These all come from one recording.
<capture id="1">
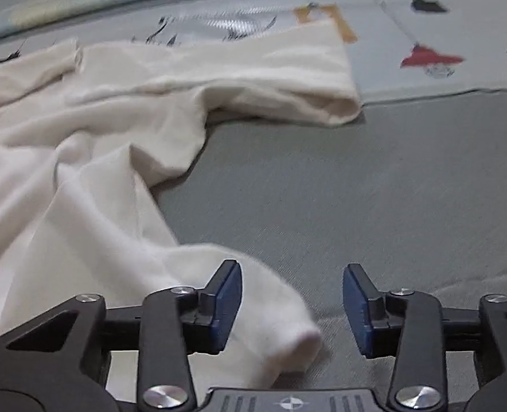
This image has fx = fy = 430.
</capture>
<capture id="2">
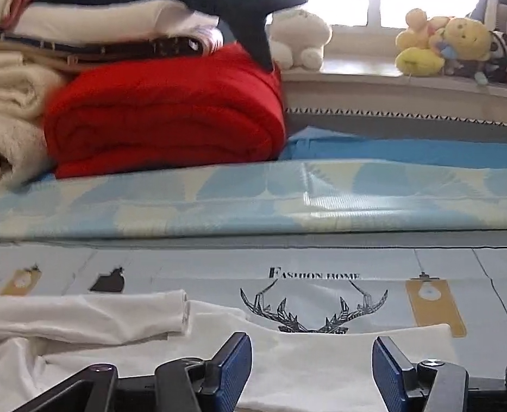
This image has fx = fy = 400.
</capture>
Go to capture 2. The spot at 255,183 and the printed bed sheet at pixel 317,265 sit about 284 mm from each other.
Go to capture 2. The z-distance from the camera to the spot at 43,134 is 943 mm.
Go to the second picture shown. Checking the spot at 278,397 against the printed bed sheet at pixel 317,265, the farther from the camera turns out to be the printed bed sheet at pixel 317,265.
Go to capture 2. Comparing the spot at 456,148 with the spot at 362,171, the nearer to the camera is the spot at 362,171.
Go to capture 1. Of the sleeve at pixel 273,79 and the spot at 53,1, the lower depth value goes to the sleeve at pixel 273,79.
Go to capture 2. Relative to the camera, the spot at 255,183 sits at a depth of 801 mm.
